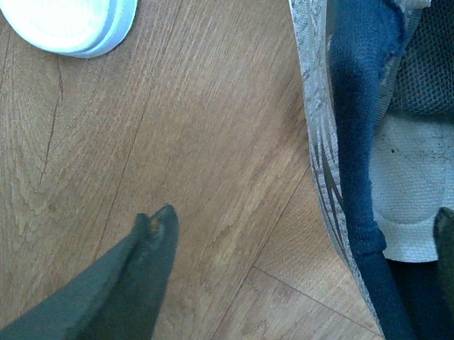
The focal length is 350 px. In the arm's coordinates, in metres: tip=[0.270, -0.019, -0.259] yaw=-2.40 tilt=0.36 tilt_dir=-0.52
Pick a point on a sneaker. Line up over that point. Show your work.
Sneaker: pixel (450, 146)
Where the gripper would land: (305, 148)
Offset right in the image ≈ 0.055 m
Offset up in the image ≈ 0.015 m
Image right, in the arm's axes = (cos(yaw), sin(yaw)) = (cos(-2.40), sin(-2.40)) = (-0.737, -0.675)
Image up, in the arm's axes = (-sin(yaw), cos(yaw)) = (0.675, -0.737)
Move = offset right * image right + offset up * image up = 0.055 * (-0.737, -0.675) + 0.015 * (0.675, -0.737) = (-0.030, -0.048) m
Target = tip + move = (0.270, -0.019) + (-0.030, -0.048) = (0.240, -0.067) m
Length of the move = sqrt((-0.030)^2 + (-0.048)^2) = 0.057 m
Lined up before moving (within 0.02 m)? 0.057 >= 0.02, so no
